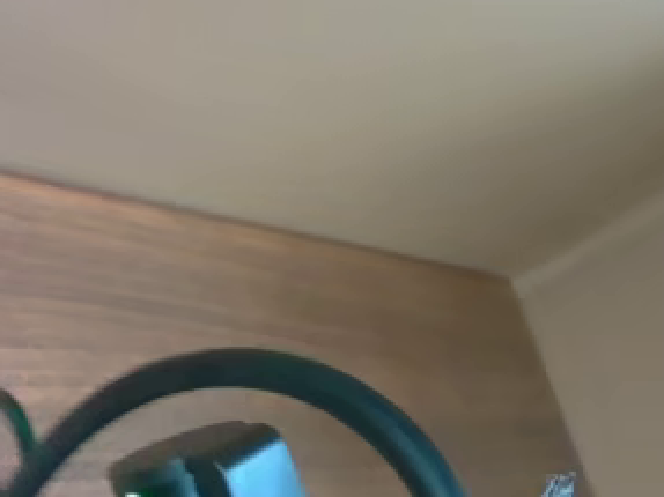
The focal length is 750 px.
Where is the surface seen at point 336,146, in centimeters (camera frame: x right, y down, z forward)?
(0.7, -8.7, 67.2)

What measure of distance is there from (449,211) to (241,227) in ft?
0.753

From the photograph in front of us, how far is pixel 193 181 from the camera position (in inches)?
26.37

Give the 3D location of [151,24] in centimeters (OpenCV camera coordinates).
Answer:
(-10.9, -14.0, 51.3)

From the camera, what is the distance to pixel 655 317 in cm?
87.9

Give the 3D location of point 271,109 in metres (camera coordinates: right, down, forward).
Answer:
(-0.043, -0.107, 0.611)

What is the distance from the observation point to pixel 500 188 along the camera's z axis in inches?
31.57

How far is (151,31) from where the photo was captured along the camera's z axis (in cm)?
51.9

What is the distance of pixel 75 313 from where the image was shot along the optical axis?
57.4 cm

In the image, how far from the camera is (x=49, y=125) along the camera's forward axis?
57.2 centimetres

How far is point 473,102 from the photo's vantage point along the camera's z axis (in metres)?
0.658

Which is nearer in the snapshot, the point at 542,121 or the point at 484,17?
the point at 484,17

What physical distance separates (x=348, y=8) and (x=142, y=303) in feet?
0.895

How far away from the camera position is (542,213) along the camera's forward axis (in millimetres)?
880

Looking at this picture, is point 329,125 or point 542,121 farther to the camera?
point 542,121

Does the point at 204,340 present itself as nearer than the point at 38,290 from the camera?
No

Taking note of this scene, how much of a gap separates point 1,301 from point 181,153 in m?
0.174

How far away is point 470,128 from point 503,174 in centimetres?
10.4

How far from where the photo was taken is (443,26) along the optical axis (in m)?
0.572

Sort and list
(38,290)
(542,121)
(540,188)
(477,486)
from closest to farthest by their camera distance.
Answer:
(38,290) → (542,121) → (477,486) → (540,188)

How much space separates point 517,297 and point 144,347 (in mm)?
588

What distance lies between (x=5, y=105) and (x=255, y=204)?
229 millimetres

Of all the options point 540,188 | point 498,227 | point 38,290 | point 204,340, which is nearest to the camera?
point 38,290
